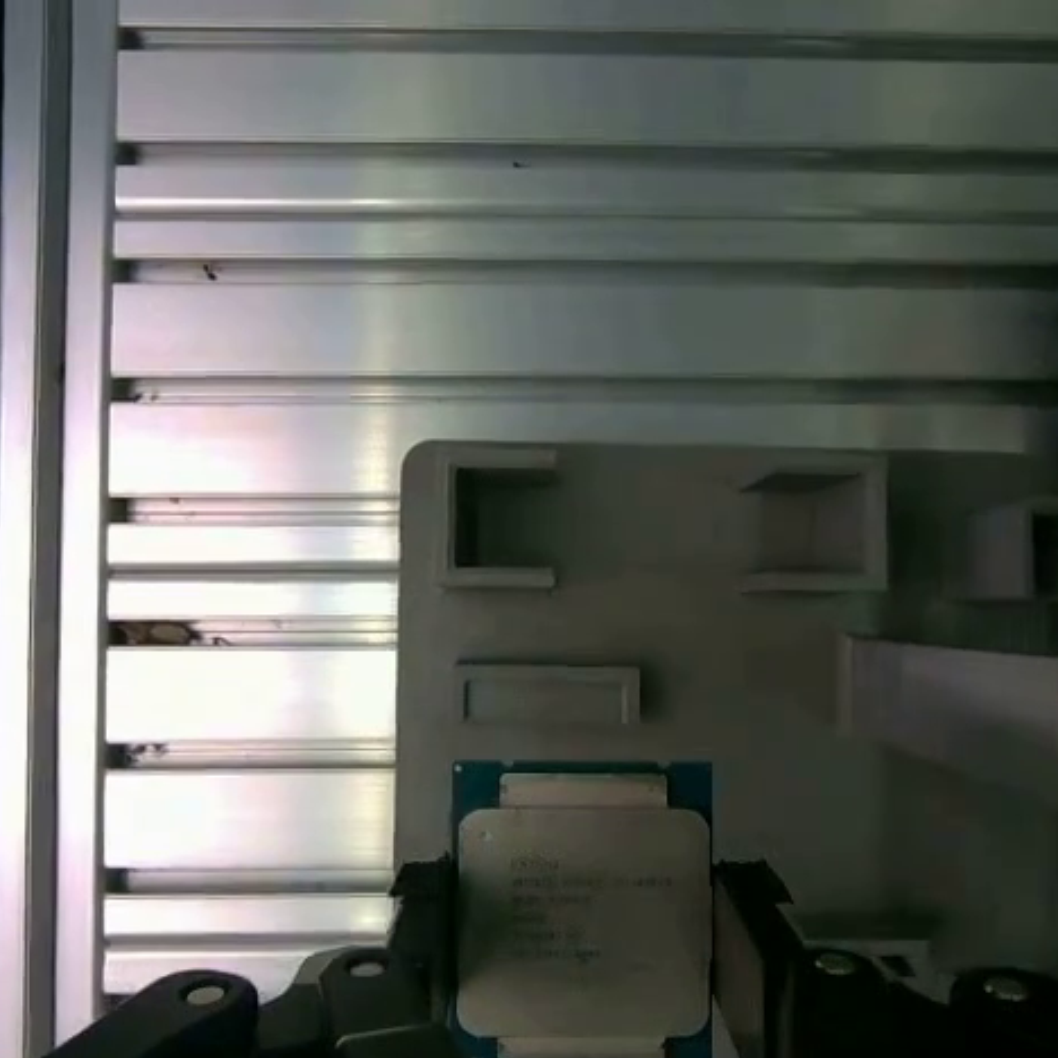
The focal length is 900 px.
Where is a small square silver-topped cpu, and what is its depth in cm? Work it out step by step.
Pixel: (584, 903)
Edge pixels: (462, 933), (708, 933)
Apparent size = 708 - 462 = 246 px
Physical size ≈ 4.0 cm
Distance = focal length · physical size / apparent size = 900 · 4.0 / 246 = 14.6 cm
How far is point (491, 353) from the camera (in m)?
0.295
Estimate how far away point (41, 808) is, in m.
0.285
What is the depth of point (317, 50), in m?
0.298
